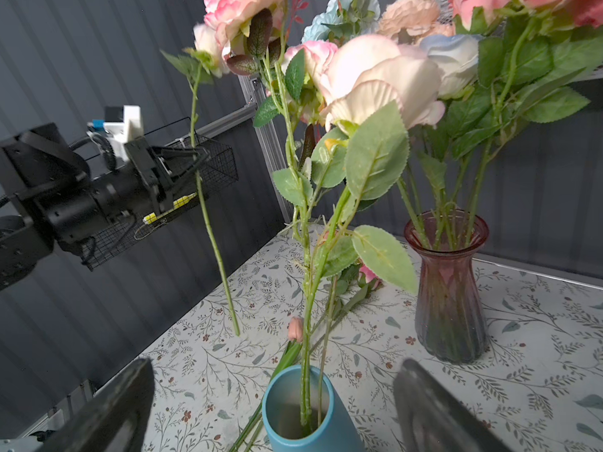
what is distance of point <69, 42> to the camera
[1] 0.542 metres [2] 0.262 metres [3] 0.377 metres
1
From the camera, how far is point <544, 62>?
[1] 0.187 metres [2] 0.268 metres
2
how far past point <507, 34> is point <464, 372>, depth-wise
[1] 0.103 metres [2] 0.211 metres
2
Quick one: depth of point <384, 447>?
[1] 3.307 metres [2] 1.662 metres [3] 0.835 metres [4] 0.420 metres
4
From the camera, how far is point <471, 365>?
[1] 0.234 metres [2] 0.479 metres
2
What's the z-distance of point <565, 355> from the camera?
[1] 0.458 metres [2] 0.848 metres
1
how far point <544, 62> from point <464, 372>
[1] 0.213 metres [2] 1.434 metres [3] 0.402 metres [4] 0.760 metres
3
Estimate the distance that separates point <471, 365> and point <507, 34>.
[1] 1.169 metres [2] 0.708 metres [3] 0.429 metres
3
